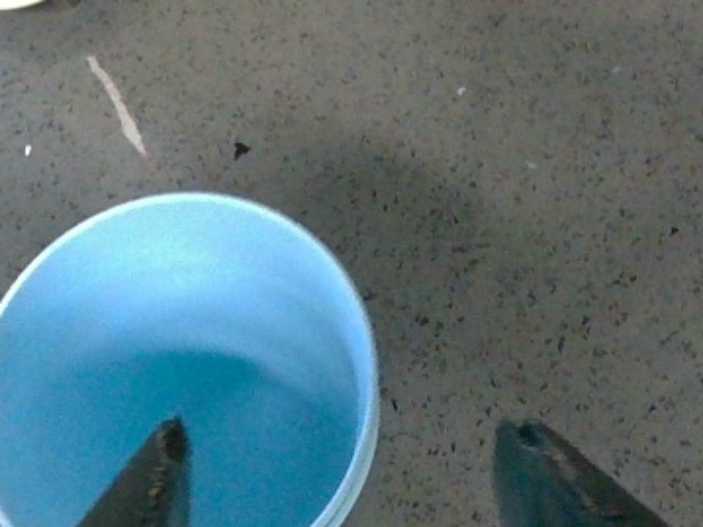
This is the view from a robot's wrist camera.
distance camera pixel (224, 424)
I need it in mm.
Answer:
232
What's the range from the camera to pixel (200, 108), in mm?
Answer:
277
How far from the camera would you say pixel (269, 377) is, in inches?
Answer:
9.1
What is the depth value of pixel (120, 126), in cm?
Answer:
27.9
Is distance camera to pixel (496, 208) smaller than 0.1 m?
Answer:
No
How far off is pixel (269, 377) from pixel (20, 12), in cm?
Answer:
18.8
